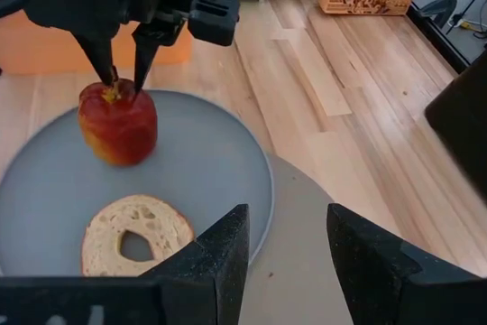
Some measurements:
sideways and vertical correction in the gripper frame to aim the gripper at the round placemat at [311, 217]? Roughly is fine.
right: 4 centimeters / down: 12 centimeters
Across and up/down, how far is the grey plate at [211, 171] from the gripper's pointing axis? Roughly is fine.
left: 7 centimeters / down: 7 centimeters
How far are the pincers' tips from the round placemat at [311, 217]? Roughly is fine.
approx. 23 centimeters
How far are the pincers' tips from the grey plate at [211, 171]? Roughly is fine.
approx. 23 centimeters
